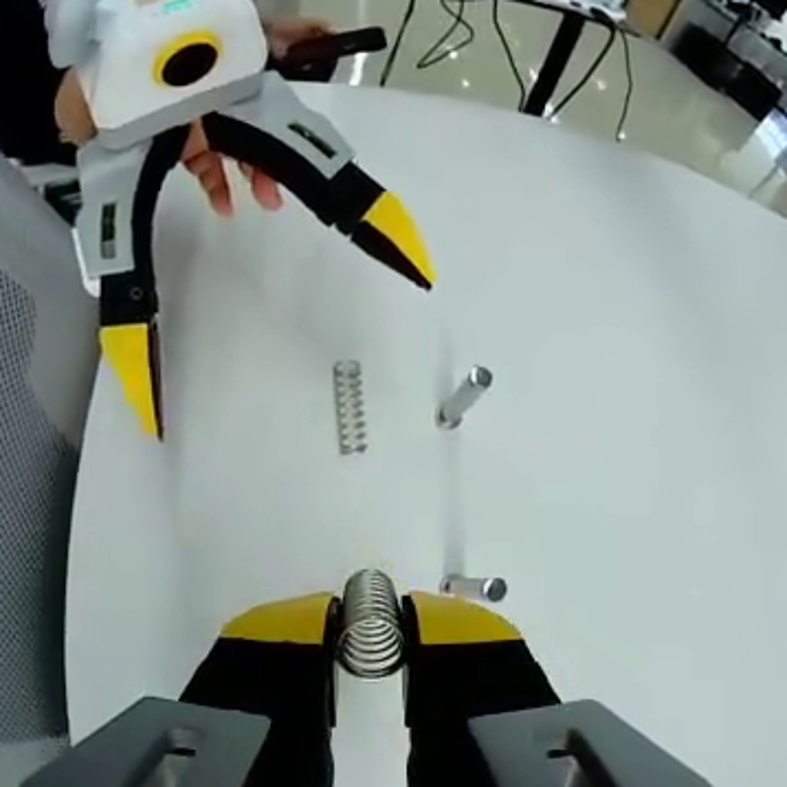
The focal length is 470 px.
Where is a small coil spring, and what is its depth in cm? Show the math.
Position in the image: (348, 392)
Endpoints: (346, 361), (353, 453)
Span in pixels = sqrt((353 - 346)^2 + (453 - 361)^2) = 92 px
Real span: about 5.6 cm
Distance = focal length * real span / span in pixels = 470 * 5.6 / 92 = 28.6 cm
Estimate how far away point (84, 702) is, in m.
0.184
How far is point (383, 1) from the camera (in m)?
1.864
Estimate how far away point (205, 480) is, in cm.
24.3
